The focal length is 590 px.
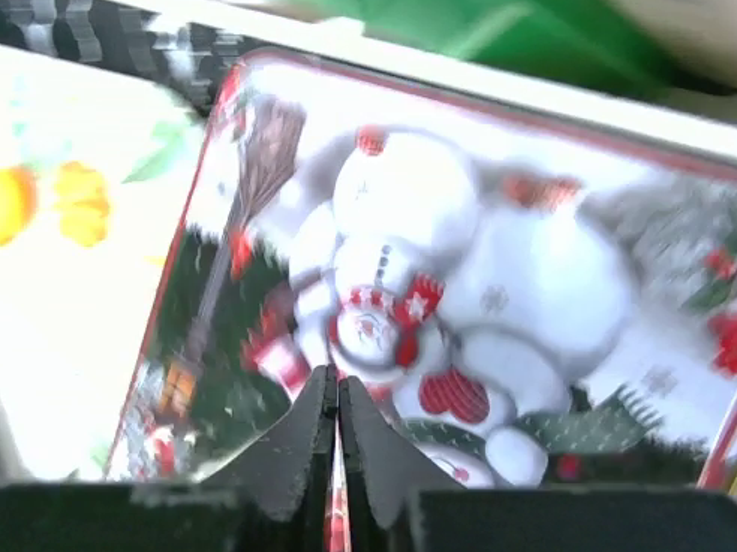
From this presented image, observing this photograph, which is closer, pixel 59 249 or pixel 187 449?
pixel 187 449

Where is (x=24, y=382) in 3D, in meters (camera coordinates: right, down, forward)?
(-0.220, 0.068, 0.360)

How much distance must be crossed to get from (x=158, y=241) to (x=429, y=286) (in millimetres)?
168

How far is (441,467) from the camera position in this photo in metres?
0.08

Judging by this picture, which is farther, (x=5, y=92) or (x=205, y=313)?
(x=5, y=92)

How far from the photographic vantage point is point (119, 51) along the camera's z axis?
0.905 ft

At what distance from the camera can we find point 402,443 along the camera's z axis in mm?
93

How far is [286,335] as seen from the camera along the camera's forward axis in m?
0.17

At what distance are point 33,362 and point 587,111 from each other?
1.175 feet

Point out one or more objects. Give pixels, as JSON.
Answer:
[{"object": "snowman-print lid", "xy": [501, 261]}]

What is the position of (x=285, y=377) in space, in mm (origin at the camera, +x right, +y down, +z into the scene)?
(-25, 30, 173)

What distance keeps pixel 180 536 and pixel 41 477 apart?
0.41 m

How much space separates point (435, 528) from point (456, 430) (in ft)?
0.41

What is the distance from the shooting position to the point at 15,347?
35.6 cm

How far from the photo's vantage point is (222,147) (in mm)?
184

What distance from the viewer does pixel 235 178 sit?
18.1 centimetres

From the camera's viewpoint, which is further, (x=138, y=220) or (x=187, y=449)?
(x=138, y=220)

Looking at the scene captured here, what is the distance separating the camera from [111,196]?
0.29 metres
